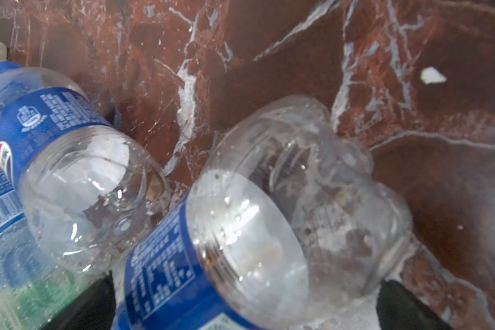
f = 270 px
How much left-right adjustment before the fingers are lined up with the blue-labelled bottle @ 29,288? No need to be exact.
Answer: 11 centimetres left
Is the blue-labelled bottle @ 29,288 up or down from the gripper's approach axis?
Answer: down
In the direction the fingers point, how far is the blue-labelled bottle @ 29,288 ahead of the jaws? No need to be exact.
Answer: 3 centimetres
